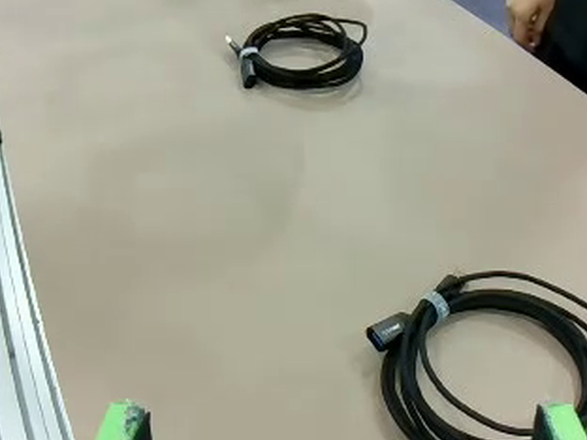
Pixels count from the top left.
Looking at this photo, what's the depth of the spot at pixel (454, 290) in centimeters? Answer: ~46.9 cm
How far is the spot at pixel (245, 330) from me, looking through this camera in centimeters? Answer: ~44.6 cm
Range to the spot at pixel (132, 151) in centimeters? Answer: ~59.6 cm
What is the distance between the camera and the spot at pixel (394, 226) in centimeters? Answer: ~52.8 cm
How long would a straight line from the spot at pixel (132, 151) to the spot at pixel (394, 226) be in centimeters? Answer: ~24.2 cm
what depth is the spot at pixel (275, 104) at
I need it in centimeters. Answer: ~65.9 cm
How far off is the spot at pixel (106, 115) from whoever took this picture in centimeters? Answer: ~64.2 cm
